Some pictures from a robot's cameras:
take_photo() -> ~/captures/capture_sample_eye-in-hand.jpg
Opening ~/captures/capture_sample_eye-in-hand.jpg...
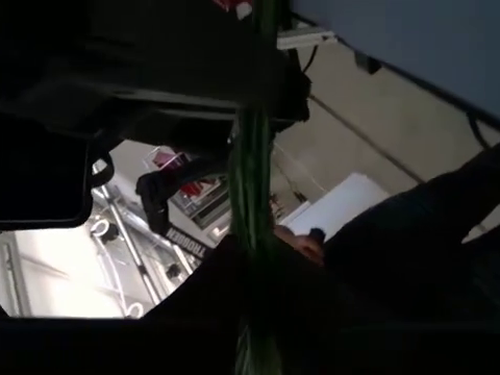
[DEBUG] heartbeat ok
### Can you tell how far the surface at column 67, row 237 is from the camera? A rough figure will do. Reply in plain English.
Measured from the camera, the surface at column 67, row 237 is 365 cm away.

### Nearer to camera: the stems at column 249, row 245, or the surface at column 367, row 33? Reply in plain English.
The stems at column 249, row 245 and the surface at column 367, row 33 differ in depth, and the closer of them is the stems at column 249, row 245.

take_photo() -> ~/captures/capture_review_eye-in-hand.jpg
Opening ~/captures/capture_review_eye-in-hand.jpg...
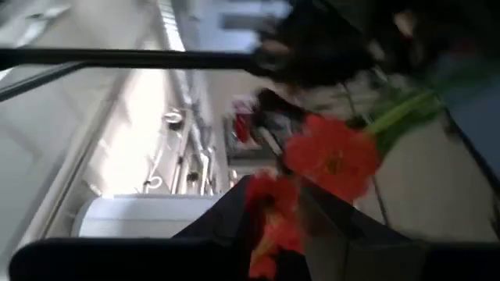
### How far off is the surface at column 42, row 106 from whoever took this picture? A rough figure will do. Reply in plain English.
Looking through the camera, the surface at column 42, row 106 is about 205 cm away.

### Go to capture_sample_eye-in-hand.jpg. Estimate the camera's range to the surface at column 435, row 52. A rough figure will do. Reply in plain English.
In camera coordinates, the surface at column 435, row 52 has a depth of 37 cm.

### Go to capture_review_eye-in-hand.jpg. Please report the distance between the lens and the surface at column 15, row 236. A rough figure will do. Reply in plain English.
The surface at column 15, row 236 lies at roughly 183 cm from the camera.

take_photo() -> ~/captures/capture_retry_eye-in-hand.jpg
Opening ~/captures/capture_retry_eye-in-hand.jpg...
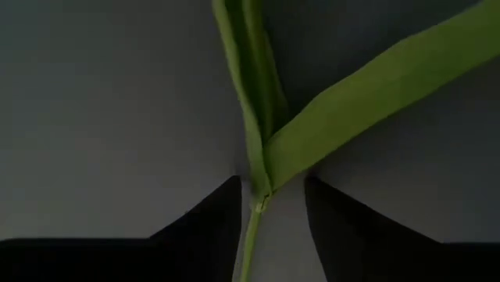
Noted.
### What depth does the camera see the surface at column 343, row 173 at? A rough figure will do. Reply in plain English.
The picture puts the surface at column 343, row 173 at a depth of 10 cm.

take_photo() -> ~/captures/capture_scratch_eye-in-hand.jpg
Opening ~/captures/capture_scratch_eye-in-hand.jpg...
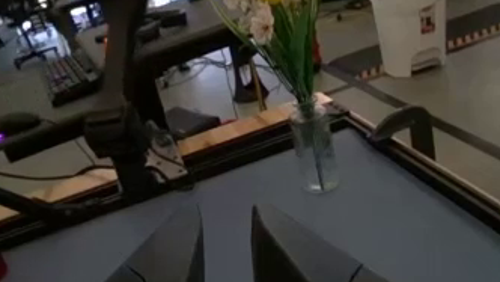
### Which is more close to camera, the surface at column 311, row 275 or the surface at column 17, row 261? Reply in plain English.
In this photo, of the surface at column 311, row 275 and the surface at column 17, row 261, the one closer to the camera is the surface at column 311, row 275.

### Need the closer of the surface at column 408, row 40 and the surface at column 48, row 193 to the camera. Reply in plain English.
For the surface at column 408, row 40 versus the surface at column 48, row 193, closer to the camera is the surface at column 48, row 193.

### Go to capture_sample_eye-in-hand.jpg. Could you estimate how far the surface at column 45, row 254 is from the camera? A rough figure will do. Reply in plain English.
The range from the camera to the surface at column 45, row 254 is 317 cm.

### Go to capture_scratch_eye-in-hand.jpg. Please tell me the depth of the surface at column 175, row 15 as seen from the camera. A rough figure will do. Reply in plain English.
In camera coordinates, the surface at column 175, row 15 has a depth of 128 cm.

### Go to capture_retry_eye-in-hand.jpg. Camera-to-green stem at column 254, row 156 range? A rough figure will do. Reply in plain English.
The green stem at column 254, row 156 has a depth from the camera of 9 cm.

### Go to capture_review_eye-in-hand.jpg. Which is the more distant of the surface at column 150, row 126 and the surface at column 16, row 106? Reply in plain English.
When the surface at column 150, row 126 and the surface at column 16, row 106 are compared by camera distance, the farther is the surface at column 150, row 126.

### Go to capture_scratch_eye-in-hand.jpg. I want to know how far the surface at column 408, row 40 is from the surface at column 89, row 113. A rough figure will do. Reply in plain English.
The real-world distance between the surface at column 408, row 40 and the surface at column 89, row 113 is approximately 271 cm.

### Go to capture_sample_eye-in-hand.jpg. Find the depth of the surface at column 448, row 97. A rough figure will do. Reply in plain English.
The z-distance from the camera to the surface at column 448, row 97 is 40 cm.

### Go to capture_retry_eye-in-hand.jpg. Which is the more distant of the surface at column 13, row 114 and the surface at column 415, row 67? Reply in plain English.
Seen from the camera, of the surface at column 13, row 114 and the surface at column 415, row 67 the further one is the surface at column 13, row 114.

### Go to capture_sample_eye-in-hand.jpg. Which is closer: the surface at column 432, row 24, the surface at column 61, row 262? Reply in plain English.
Measured from the camera, the closer of the surface at column 432, row 24 and the surface at column 61, row 262 is the surface at column 432, row 24.

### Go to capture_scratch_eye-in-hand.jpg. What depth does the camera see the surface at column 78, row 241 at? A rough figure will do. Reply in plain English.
The distance between the lens and the surface at column 78, row 241 is 72 cm.

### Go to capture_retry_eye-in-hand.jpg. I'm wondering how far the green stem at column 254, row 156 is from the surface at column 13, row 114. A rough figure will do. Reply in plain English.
In the real scene, the surface at column 13, row 114 and the green stem at column 254, row 156 are separated by 11 cm, point to point.

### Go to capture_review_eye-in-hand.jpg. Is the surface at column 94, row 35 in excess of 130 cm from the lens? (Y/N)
Y

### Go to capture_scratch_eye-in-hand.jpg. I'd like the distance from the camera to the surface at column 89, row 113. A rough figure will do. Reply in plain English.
As far as I can tell, the surface at column 89, row 113 is 73 cm from the camera.

